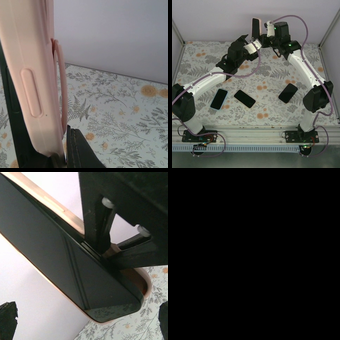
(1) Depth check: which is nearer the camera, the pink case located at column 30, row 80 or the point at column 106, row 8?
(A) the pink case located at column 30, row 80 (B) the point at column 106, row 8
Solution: (A)
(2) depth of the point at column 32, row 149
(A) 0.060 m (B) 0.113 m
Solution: (A)
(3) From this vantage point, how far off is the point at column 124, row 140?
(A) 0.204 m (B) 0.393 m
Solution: (B)
